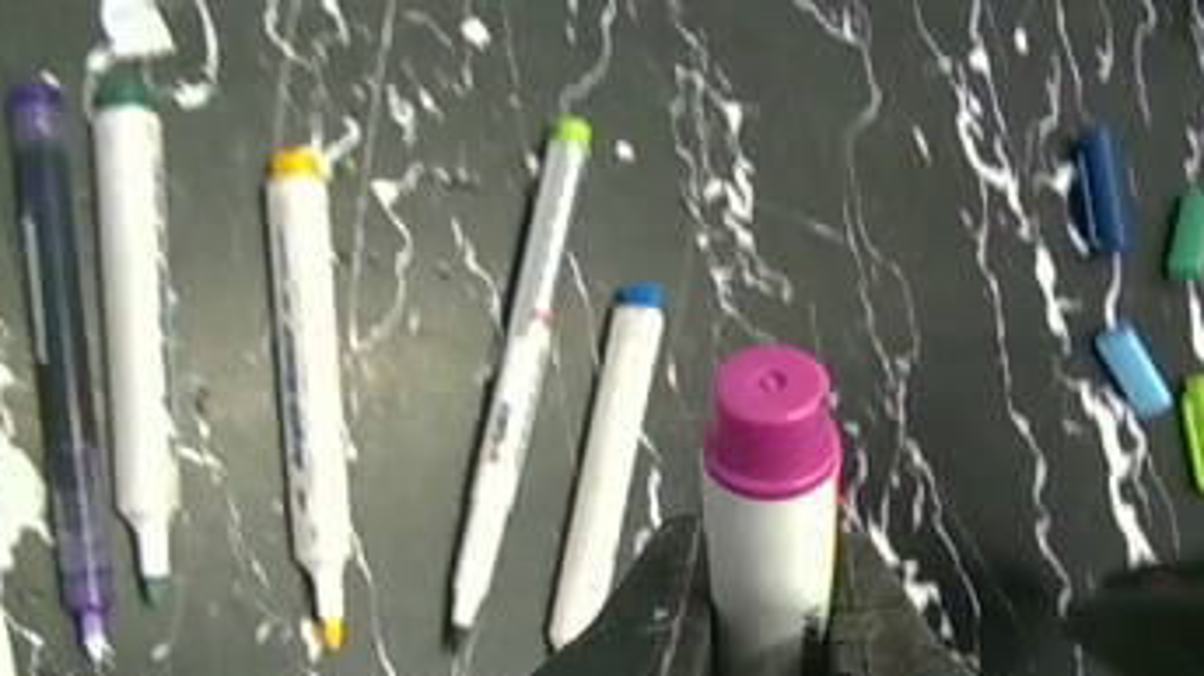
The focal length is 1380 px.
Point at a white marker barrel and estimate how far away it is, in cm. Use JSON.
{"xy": [127, 127], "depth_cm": 29.0}
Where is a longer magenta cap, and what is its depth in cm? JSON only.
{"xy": [771, 436], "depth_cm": 10.4}
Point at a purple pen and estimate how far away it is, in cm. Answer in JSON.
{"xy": [33, 103], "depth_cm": 28.3}
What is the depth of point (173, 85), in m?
0.306
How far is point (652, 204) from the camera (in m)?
0.370
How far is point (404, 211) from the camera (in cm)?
33.2
